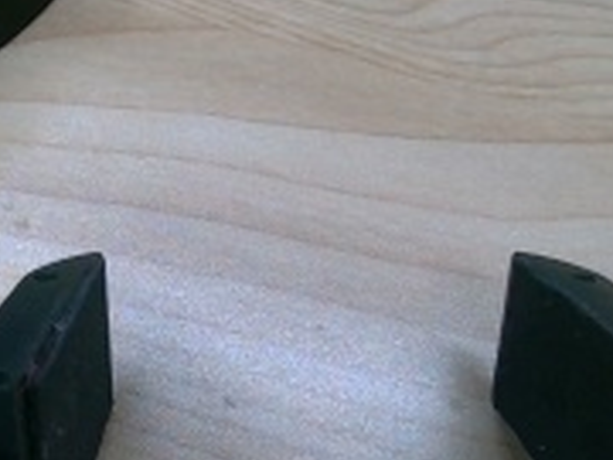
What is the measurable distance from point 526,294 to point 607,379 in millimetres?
17

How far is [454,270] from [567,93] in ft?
0.147

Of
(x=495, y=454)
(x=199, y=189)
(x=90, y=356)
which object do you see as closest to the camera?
(x=90, y=356)

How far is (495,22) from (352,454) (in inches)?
3.57

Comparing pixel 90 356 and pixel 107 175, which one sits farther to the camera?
pixel 107 175

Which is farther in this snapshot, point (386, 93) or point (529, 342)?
point (386, 93)

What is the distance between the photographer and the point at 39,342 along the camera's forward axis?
0.067m

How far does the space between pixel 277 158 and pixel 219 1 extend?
0.040m

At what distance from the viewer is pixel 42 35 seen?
0.140 metres

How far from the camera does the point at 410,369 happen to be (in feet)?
0.353

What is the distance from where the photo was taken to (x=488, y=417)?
10.4 cm

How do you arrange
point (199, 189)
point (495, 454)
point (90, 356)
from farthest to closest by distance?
point (199, 189)
point (495, 454)
point (90, 356)

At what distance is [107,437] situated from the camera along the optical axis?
3.90 inches

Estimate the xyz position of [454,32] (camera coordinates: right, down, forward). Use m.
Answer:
(0.028, -0.037, 0.147)

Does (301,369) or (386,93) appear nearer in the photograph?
(301,369)

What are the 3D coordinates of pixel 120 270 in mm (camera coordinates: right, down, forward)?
(-29, 6, 113)

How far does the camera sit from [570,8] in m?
0.152

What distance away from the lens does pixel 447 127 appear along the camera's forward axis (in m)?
0.133

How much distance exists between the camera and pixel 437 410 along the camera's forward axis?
10.4 cm

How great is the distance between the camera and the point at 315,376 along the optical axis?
106mm

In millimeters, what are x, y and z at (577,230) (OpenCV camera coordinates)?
(43, 0, 123)
